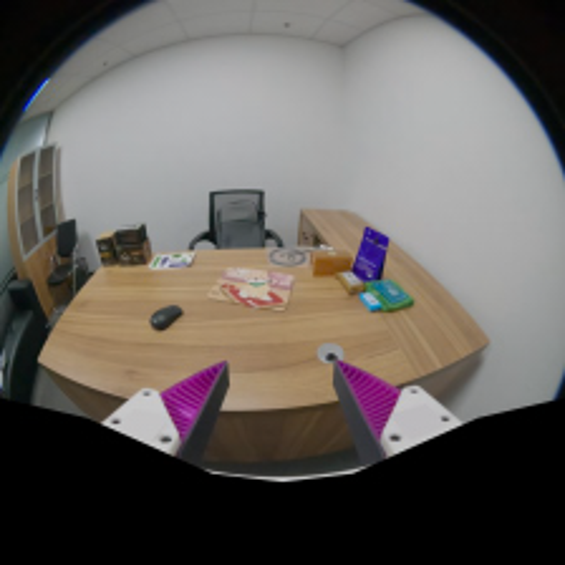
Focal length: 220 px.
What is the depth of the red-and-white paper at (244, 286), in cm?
75.3
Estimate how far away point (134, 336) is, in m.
0.496
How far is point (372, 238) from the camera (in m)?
0.768
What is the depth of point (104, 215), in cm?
164.8
